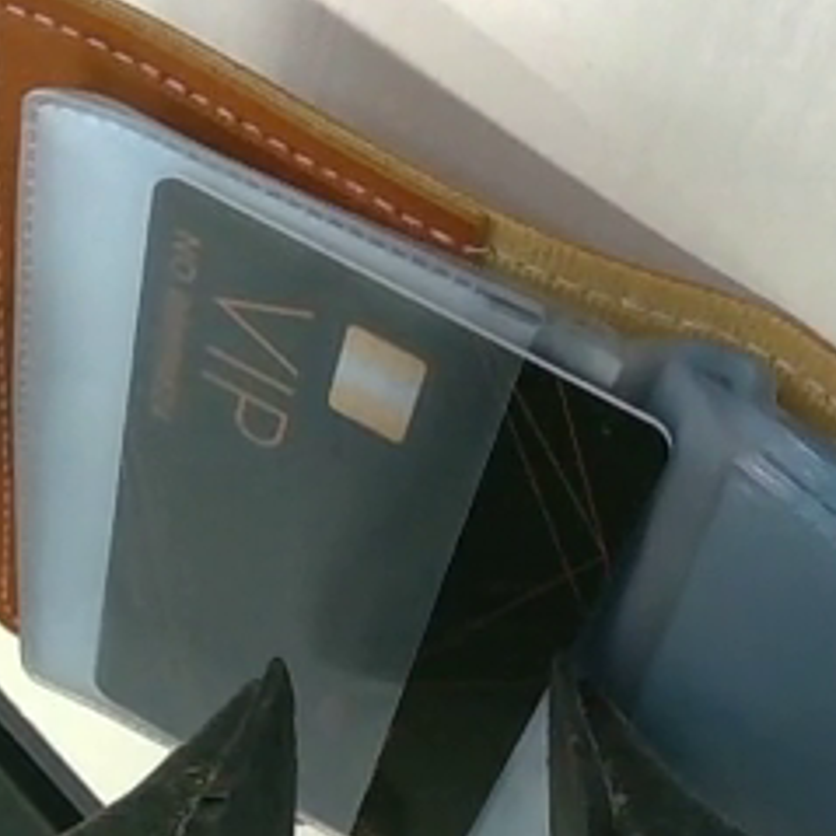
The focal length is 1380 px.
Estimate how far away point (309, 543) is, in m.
0.150
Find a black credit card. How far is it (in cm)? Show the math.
Location: (316, 418)
Edge pixels: (127, 432), (550, 655)
Span in pixels = √((550 - 127)² + (655 - 432)²) = 478 px
True span ≈ 5.2 cm
Depth = focal length · true span / span in pixels = 1380 · 5.2 / 478 = 15.0 cm
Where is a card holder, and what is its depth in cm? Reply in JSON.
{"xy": [36, 29], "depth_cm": 12.9}
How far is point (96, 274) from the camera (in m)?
0.137
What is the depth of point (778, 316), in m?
0.119
